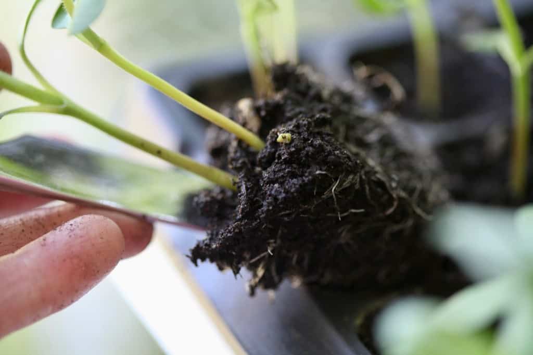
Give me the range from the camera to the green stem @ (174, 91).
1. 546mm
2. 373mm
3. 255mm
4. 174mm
4
